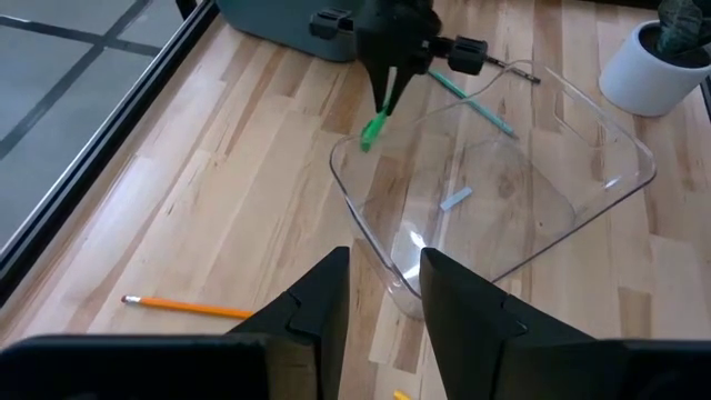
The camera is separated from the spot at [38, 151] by 63 inches.
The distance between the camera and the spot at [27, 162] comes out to 61 inches.
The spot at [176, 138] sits 18 inches from the camera.
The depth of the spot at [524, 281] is 14 inches.
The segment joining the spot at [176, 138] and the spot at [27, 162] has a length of 65 inches.
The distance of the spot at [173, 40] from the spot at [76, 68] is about 73 inches.
